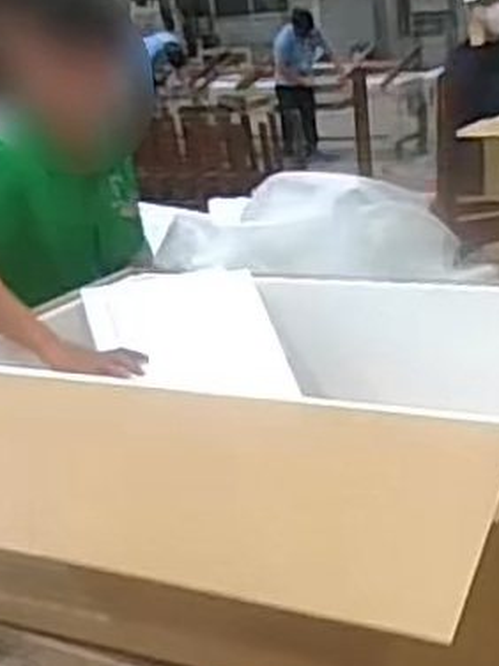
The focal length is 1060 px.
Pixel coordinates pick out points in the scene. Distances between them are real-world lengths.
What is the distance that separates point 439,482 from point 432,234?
1.123 meters

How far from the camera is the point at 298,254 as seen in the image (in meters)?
2.140

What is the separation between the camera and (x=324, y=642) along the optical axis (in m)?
1.494

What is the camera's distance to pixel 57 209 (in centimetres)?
207.8

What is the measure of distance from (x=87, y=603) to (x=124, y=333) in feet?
1.648

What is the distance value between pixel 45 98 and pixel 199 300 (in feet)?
1.479

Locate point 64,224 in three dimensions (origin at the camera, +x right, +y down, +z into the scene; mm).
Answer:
(-352, -203, 2098)

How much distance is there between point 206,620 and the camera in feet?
5.151

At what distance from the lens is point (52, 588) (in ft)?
5.411

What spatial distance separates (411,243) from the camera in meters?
2.150

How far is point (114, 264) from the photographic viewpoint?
7.199ft

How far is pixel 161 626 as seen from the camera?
158.2 cm

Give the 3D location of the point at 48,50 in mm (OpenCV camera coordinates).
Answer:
(-352, -491, 1981)

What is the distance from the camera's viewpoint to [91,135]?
6.822 ft

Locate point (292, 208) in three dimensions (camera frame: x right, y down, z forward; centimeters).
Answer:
(8.9, -24.5, 216.4)
